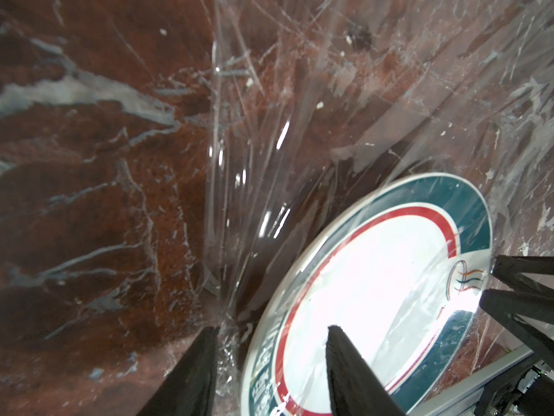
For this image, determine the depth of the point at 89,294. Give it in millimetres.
79 millimeters.
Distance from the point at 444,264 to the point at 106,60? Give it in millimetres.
201 millimeters.
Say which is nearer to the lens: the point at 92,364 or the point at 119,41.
The point at 119,41.
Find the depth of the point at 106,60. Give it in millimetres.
64 millimeters.
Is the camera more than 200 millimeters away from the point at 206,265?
No.
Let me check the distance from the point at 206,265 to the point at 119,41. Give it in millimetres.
74 millimeters.
